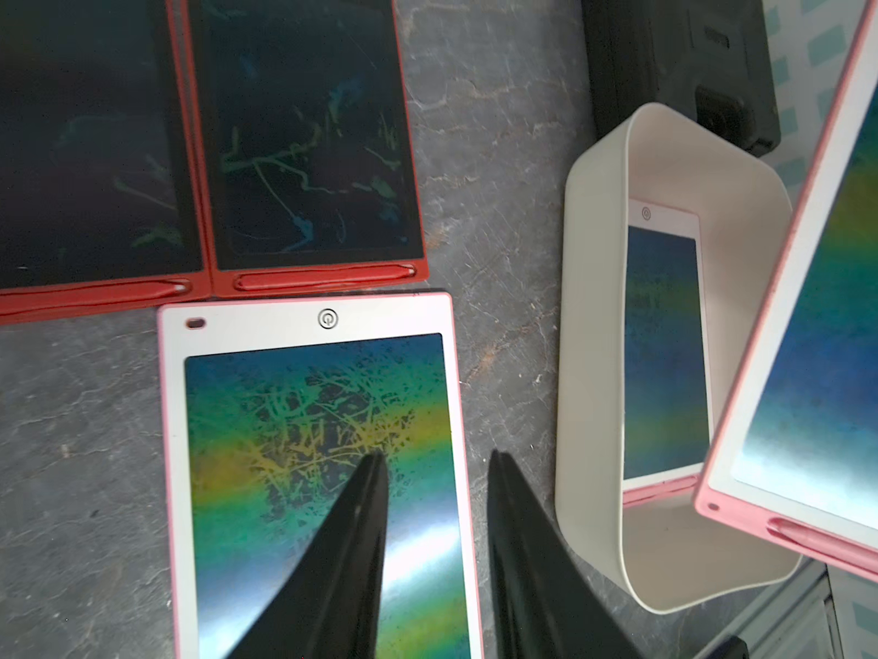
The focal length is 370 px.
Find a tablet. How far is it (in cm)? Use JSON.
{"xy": [300, 385], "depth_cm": 24.4}
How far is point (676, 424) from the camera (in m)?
0.396
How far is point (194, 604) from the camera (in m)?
0.201
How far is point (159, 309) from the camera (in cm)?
21.8
